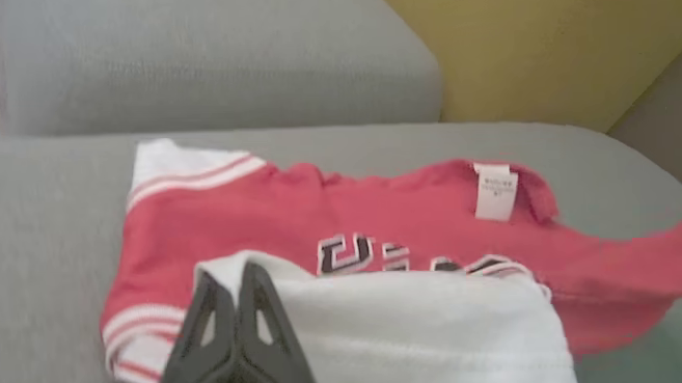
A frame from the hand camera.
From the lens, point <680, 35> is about 826 millimeters away.
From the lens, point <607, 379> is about 353 millimeters away.
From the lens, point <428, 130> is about 568 millimeters away.
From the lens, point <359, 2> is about 804 millimeters away.
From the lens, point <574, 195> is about 542 millimeters away.
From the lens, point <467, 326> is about 148 millimeters away.
